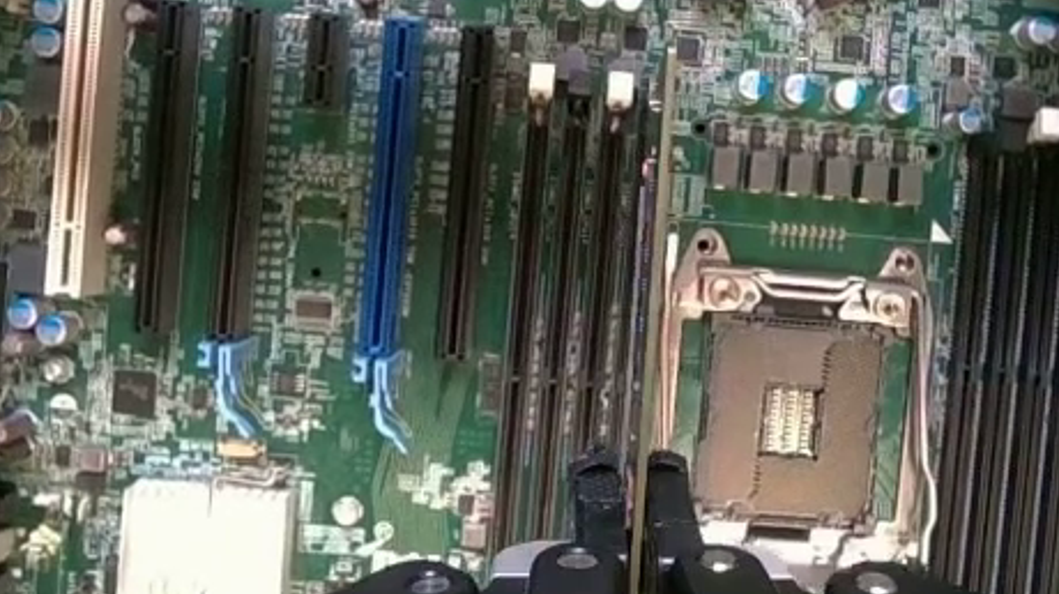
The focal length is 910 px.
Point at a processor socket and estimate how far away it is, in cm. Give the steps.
Location: (788, 406)
Edge pixels: (786, 531), (811, 270)
Apparent size = √((811 − 786)² + (531 − 270)²) = 262 px
Physical size ≈ 7.4 cm
Depth = focal length × physical size / apparent size = 910 × 7.4 / 262 = 25.7 cm
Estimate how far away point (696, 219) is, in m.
0.254
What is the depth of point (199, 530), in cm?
24.2
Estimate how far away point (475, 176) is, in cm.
24.3
